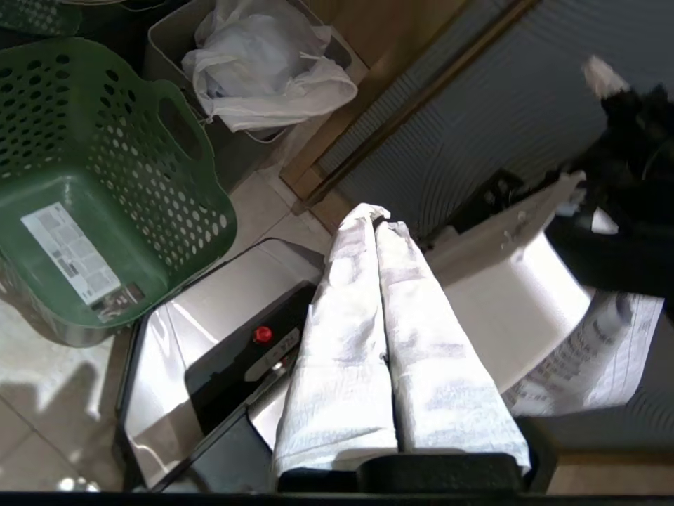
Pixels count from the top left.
Distance (the spot at <20, 482>, the spot at <15, 78>) (inches):
23.5
depth to the spot at <498, 66> (inches):
27.9
sensor-to-spot at <121, 68> distance (inches):
26.2
